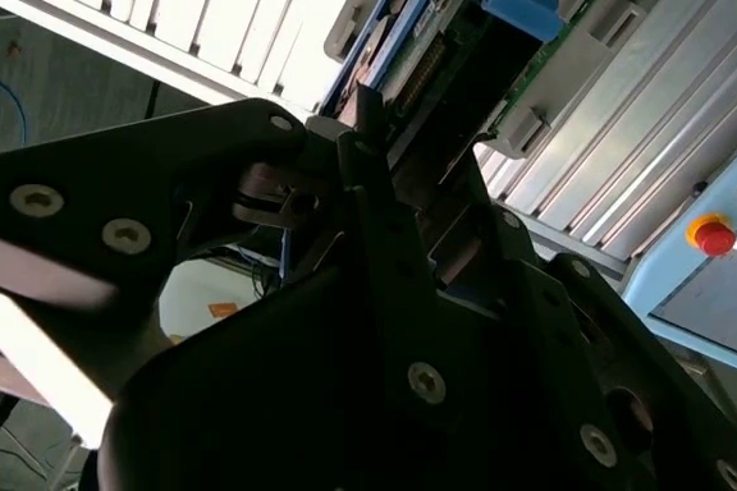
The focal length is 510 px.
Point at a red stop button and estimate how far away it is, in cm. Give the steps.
Location: (713, 237)
Opposite edges: (700, 216), (720, 256)
Size in pixels = √((720 − 700)² + (256 − 216)²) = 45 px
Actual size ≈ 3.8 cm
Distance = focal length × actual size / size in pixels = 510 × 3.8 / 45 = 43.1 cm
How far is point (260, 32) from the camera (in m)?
0.427
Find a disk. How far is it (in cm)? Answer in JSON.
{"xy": [435, 31], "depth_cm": 14.0}
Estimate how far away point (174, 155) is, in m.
0.088
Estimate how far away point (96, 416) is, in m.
0.065
